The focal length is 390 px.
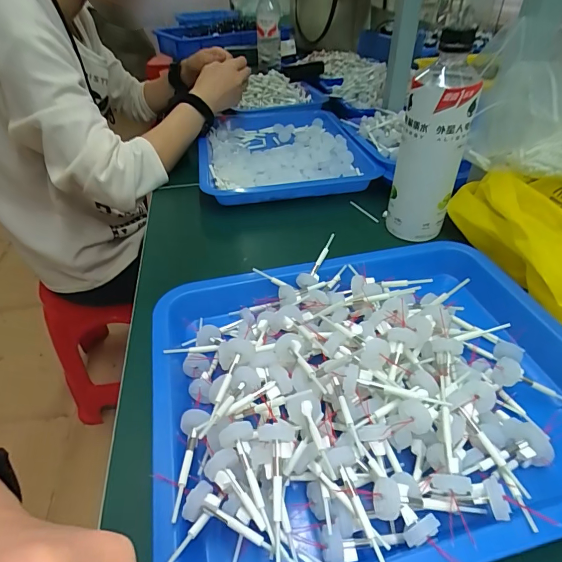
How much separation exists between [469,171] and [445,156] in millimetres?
160

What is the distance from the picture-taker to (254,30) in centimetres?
130.7

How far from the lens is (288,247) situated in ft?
1.680

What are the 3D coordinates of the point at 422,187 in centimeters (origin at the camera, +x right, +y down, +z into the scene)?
(16.0, -10.6, 43.5)

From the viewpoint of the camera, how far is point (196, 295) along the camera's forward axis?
365mm

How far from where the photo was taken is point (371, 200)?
1.771 feet

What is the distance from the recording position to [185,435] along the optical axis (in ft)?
0.853

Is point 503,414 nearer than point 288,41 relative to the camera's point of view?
Yes

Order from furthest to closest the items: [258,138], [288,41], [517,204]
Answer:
[288,41], [258,138], [517,204]

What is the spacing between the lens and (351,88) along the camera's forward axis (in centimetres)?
83.6

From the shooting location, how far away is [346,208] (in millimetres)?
540

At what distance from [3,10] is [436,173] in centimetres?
54.5

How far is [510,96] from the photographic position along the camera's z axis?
39.7 cm

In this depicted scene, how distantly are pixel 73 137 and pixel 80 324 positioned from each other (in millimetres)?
506

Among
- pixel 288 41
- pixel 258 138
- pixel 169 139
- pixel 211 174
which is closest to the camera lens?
pixel 211 174

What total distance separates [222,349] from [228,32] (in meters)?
1.346

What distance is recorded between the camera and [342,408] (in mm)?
255

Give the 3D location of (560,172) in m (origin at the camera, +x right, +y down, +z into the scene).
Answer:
(0.266, -0.103, 0.367)

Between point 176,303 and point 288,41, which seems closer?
point 176,303

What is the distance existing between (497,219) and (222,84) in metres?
0.574

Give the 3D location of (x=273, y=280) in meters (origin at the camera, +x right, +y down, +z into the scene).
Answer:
(-0.007, 0.000, 0.366)

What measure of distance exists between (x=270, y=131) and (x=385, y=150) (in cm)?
26.6
